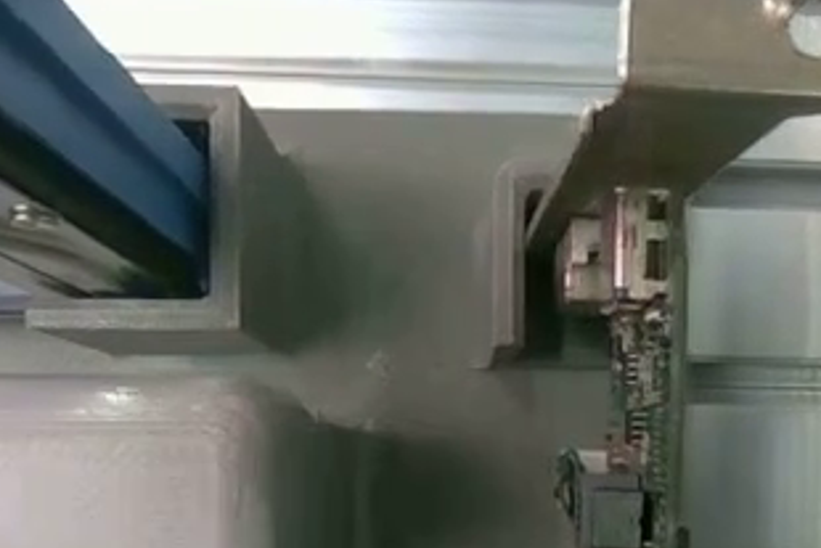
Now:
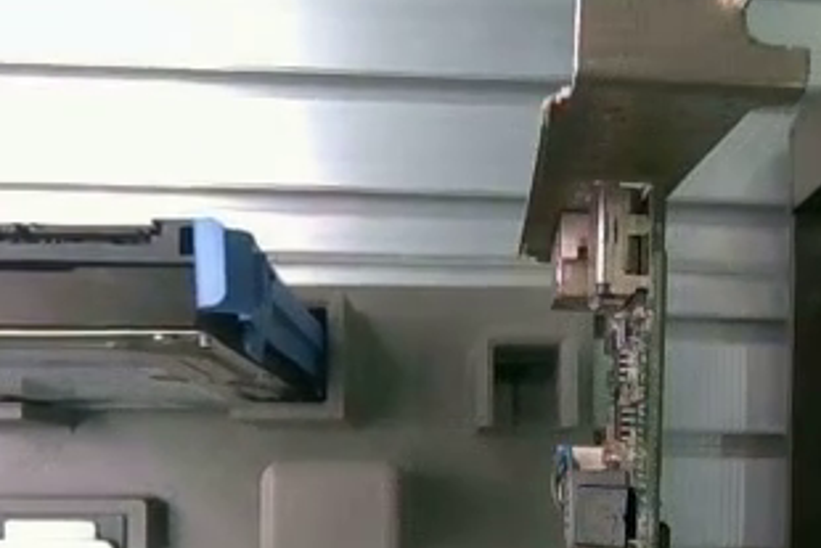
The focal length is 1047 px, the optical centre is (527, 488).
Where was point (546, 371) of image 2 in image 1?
hidden
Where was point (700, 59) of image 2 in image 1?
moved
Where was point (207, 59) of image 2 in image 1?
out of view
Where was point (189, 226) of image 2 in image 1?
out of view
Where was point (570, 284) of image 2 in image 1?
moved
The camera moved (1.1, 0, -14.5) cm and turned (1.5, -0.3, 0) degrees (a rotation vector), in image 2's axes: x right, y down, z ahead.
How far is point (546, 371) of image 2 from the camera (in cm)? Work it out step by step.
In image 1: hidden, so can't triangulate
Estimated depth ≈ 32.8 cm
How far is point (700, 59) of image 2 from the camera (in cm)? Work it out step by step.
In image 1: it moved, so can't triangulate
Estimated depth ≈ 10.7 cm
